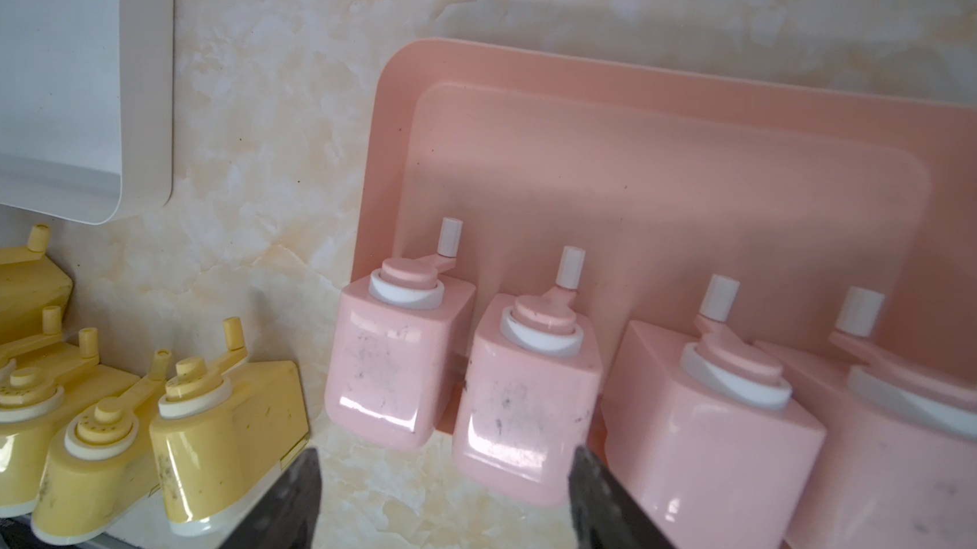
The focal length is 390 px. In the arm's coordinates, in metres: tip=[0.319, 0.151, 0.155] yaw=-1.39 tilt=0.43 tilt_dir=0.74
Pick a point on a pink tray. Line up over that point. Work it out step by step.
Pink tray: pixel (804, 192)
Spot straight below the gripper: (485, 370)
Error right in the image ≈ 0.145 m
Error up in the image ≈ 0.071 m
Image right, in the arm's axes = (cos(yaw), sin(yaw)) = (cos(-1.39), sin(-1.39)) = (0.180, -0.984)
Image up, in the arm's axes = (-sin(yaw), cos(yaw)) = (0.984, 0.180)
Move = error right * image right + error up * image up = 0.145 * (0.180, -0.984) + 0.071 * (0.984, 0.180) = (0.096, -0.130) m
Goal = tip + move = (0.319, 0.151) + (0.096, -0.130) = (0.415, 0.021) m
Distance to move = sqrt(0.096^2 + (-0.130)^2) = 0.162 m
Lined up before the move (within 0.02 m)? 0.162 >= 0.02, so no
